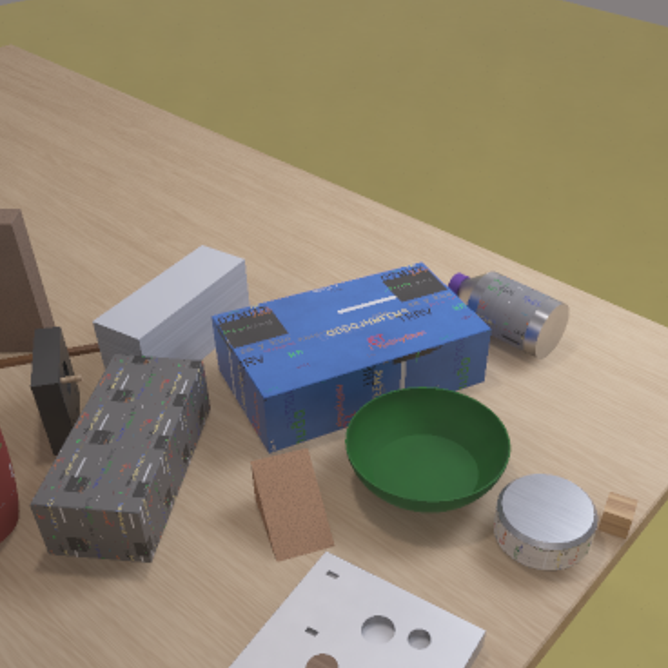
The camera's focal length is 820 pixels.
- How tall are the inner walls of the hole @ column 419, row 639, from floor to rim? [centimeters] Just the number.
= 0.9
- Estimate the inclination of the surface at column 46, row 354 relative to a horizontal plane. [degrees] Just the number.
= 0
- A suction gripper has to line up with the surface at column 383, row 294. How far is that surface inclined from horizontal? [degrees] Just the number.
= 0
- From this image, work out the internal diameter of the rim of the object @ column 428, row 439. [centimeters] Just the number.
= 14.3
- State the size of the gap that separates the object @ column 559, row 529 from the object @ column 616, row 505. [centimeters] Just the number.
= 0.8
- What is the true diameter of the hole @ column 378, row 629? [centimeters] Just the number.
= 2.5
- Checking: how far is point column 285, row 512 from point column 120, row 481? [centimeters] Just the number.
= 13.4
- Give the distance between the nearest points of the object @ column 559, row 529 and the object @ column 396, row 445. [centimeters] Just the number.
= 0.7
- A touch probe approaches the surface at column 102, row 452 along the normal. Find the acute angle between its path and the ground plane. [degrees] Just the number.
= 90
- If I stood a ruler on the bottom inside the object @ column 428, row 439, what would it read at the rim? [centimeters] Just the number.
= 3.9
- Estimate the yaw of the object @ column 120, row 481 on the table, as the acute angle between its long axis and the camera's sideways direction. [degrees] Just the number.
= 82
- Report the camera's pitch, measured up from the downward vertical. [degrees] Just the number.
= 54
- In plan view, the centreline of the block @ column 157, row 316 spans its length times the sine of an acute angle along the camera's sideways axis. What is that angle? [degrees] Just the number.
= 32
